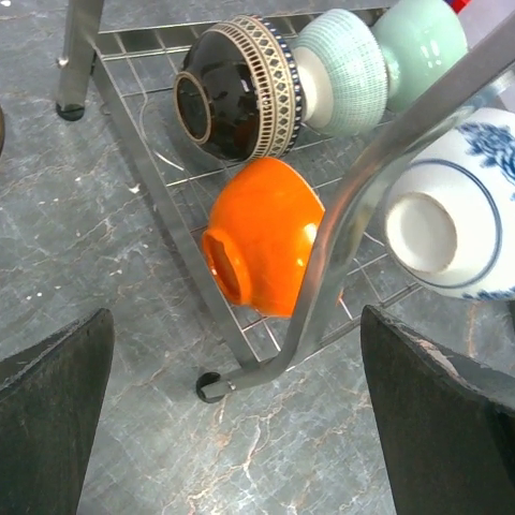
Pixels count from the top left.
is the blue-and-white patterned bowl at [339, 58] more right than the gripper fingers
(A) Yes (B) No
A
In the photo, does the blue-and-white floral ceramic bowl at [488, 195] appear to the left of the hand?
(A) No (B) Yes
A
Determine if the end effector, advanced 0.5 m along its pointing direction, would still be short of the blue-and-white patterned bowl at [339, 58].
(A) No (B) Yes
A
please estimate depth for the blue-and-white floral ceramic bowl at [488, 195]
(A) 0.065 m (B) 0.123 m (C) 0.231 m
C
